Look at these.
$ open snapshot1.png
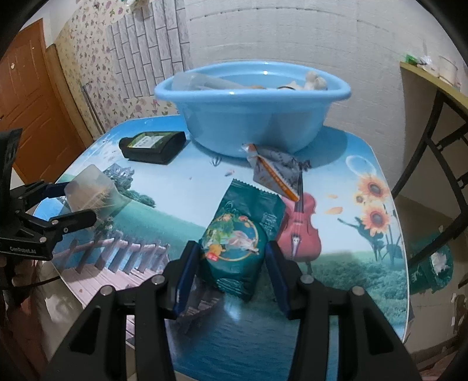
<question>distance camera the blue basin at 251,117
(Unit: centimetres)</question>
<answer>The blue basin at 251,117 sits about 15.1 cm away.</answer>
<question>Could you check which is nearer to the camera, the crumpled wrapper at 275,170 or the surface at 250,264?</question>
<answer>The surface at 250,264, it seems.</answer>
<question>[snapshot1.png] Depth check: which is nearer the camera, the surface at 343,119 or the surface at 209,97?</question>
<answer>The nearer one is the surface at 209,97.</answer>
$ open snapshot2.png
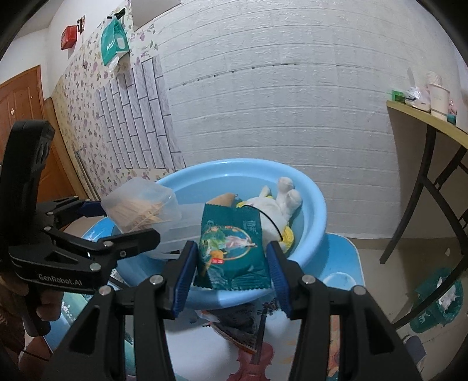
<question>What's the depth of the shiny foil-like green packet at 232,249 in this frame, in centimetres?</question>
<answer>About 11.7 cm from the camera.</answer>
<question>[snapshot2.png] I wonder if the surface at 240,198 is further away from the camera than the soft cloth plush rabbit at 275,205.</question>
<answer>yes</answer>
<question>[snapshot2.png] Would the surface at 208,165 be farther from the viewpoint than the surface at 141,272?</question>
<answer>yes</answer>
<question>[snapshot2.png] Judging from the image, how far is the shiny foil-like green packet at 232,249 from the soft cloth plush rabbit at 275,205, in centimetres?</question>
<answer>~12.4 cm</answer>
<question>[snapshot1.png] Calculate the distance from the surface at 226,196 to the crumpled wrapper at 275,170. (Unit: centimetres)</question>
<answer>About 5.3 cm, straight-line.</answer>
